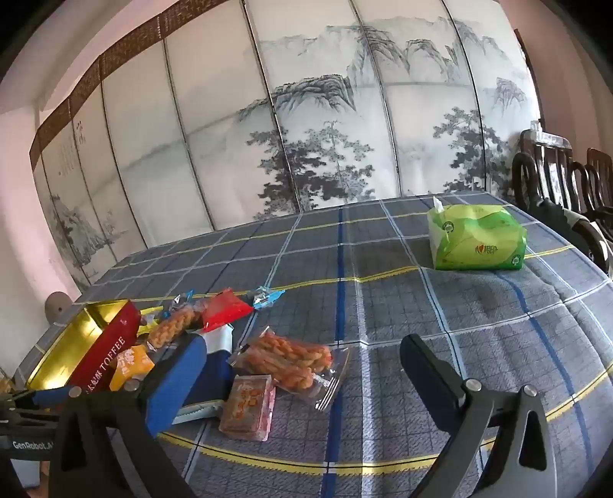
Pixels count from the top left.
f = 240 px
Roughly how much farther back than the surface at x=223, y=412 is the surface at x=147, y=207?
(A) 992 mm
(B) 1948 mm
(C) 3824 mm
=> A
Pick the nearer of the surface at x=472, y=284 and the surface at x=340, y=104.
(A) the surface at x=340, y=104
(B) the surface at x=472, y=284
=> B
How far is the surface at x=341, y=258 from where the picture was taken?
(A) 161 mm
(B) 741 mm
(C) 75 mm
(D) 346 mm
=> D
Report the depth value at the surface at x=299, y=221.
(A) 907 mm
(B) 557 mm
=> B
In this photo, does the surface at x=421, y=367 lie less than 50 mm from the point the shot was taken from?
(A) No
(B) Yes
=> A
